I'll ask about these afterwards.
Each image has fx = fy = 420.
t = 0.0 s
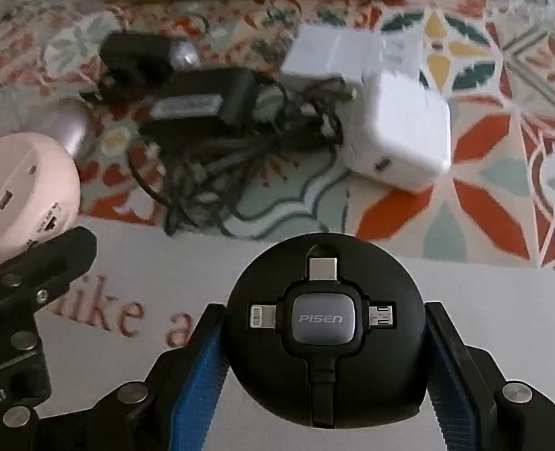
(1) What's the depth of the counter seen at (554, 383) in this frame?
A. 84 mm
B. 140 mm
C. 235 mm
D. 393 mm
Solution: B
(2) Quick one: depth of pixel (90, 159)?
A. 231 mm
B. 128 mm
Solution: A
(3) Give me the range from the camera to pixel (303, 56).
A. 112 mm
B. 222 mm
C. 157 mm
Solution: B
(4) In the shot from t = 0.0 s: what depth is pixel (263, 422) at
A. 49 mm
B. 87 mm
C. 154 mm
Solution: C
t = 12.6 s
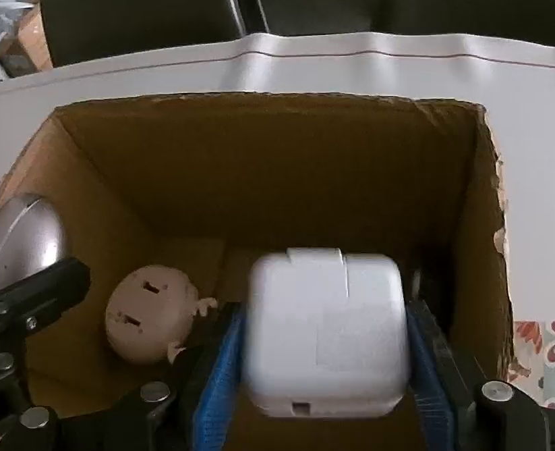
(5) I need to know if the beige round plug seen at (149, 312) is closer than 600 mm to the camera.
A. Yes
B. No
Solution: A
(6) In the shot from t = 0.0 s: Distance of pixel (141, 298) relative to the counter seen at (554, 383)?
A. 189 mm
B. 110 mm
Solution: A
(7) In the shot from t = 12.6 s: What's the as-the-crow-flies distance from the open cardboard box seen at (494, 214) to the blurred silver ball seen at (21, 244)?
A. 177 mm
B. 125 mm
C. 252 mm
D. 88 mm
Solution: A
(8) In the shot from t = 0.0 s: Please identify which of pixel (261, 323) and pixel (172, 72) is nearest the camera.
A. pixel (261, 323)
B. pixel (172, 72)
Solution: A
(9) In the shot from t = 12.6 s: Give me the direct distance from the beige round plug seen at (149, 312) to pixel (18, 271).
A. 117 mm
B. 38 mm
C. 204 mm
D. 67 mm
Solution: A
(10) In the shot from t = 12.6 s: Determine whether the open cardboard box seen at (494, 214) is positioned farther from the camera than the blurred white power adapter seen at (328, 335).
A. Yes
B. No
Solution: A
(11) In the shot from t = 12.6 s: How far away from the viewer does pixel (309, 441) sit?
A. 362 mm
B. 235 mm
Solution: B
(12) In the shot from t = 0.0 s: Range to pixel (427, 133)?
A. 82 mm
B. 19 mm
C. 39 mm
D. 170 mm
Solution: D
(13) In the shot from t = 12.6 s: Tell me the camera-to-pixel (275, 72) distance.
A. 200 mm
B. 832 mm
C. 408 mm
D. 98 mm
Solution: C
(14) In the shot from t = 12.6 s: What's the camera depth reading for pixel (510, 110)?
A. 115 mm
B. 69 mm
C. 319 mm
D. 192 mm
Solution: C
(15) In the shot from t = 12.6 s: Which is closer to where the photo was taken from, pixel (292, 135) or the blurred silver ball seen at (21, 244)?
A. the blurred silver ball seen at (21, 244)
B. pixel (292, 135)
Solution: A
